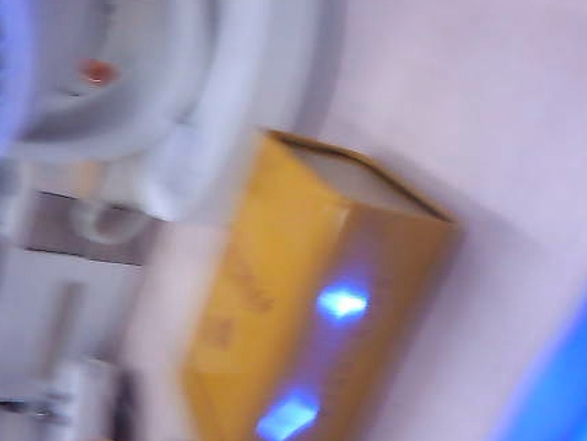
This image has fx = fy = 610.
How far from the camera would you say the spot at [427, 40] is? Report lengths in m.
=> about 0.271 m
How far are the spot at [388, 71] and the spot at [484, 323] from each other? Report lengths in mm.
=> about 132 mm
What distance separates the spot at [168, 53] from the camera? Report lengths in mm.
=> about 368 mm
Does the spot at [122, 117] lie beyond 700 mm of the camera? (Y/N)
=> N
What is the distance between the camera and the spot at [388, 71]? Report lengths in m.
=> about 0.292 m
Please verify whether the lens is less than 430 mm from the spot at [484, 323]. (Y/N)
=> Y
